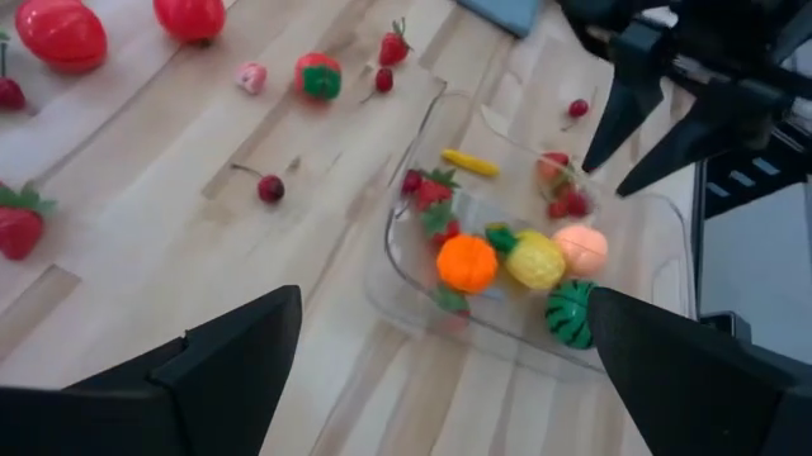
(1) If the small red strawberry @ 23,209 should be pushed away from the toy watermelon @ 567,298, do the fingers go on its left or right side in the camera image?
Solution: Right
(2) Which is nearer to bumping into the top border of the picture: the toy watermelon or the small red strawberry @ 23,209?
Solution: The small red strawberry
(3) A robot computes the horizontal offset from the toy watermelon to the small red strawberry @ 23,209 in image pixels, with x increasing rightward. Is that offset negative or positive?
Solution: Negative
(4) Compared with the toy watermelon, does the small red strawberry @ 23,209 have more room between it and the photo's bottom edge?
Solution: Yes
